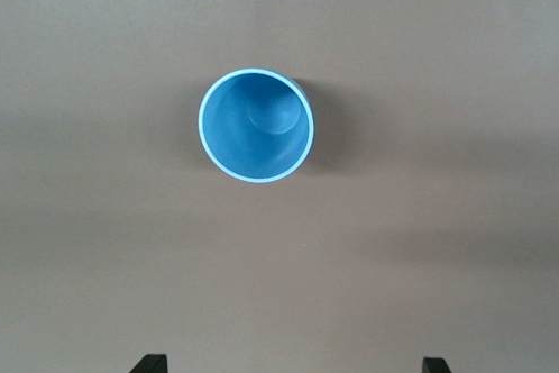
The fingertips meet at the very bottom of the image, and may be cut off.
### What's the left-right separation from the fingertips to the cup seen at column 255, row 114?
left: 5.2 centimetres

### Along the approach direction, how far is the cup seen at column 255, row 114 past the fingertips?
24.6 centimetres

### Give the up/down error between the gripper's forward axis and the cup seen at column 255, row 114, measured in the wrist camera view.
up: 11.8 centimetres

